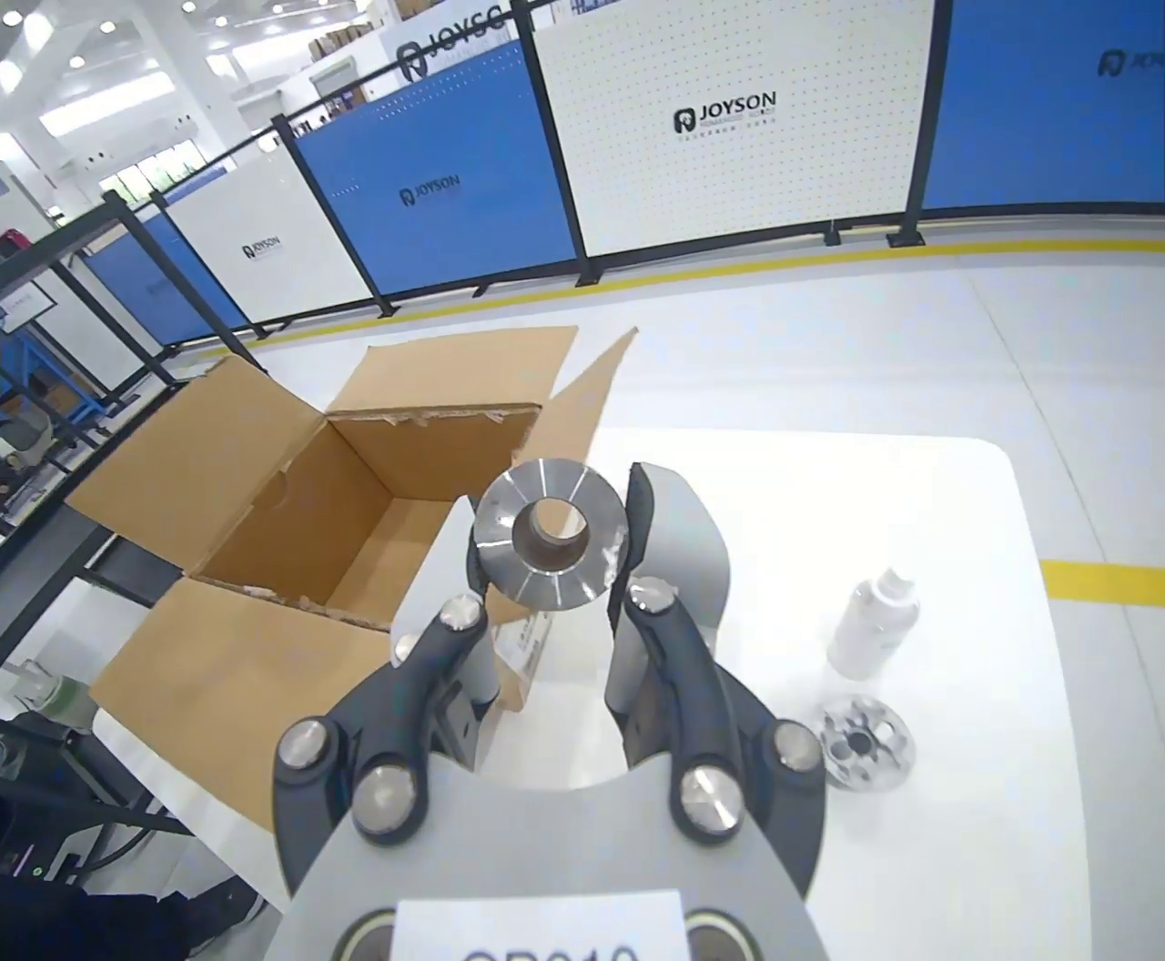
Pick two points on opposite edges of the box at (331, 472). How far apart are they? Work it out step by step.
Physical size ≈ 44.9 cm
Endpoints: (119, 720), (448, 336)
Apparent size = √((448 − 119)² + (720 − 336)²) = 506 px
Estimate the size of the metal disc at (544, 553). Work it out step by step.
Physical size ≈ 3.7 cm
Endpoints: (531, 609), (566, 459)
Apparent size = √((566 − 531)² + (609 − 459)²) = 154 px
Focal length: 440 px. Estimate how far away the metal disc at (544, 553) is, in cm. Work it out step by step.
Depth = focal length × physical size / apparent size = 440 × 3.7 / 154 = 10.6 cm
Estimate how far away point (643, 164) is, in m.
2.000
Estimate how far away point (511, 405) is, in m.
0.419
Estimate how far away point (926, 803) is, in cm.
27.1
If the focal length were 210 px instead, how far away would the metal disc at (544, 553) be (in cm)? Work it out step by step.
Depth = focal length × physical size / apparent size = 210 × 3.7 / 154 = 5.0 cm
